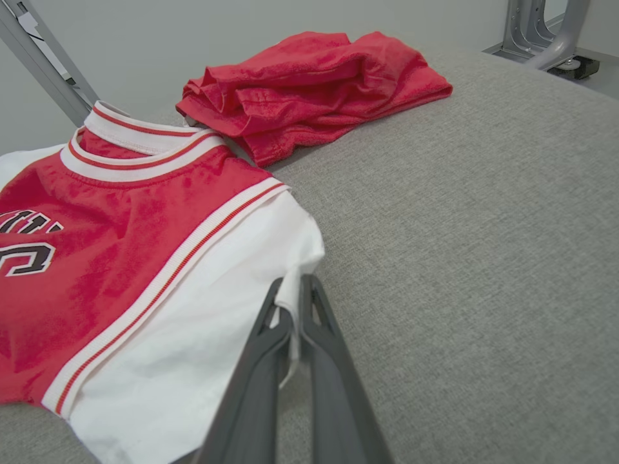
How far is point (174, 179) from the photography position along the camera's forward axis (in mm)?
203

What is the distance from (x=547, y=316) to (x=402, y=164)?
0.104 m

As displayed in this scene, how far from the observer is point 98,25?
490 mm

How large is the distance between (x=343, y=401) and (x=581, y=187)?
17.7cm

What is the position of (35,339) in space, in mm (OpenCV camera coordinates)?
(-136, 54, 146)

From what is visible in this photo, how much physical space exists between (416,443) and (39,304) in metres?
0.186

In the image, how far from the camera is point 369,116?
0.215 meters

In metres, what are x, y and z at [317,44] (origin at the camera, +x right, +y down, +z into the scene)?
(0.006, -0.160, 0.268)

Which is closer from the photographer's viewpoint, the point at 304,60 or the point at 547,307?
the point at 547,307

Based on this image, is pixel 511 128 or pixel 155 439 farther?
pixel 511 128

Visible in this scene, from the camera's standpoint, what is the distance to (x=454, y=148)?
0.193 metres

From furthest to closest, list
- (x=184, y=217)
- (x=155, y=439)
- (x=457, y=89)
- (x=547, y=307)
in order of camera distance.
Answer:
(x=457, y=89)
(x=184, y=217)
(x=547, y=307)
(x=155, y=439)

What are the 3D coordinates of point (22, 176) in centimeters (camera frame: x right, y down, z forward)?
(-22.2, -4.3, 22.6)

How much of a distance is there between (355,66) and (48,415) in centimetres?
24.2

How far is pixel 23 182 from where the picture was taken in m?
0.227

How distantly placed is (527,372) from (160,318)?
5.96 inches

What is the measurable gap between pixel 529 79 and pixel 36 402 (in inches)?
13.87

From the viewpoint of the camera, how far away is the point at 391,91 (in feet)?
0.670

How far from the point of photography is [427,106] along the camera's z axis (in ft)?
0.726

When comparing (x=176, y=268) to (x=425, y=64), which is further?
(x=425, y=64)

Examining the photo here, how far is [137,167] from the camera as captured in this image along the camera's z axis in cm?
21.0

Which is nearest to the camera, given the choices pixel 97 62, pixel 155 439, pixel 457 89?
pixel 155 439

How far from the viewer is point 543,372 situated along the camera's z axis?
0.122m
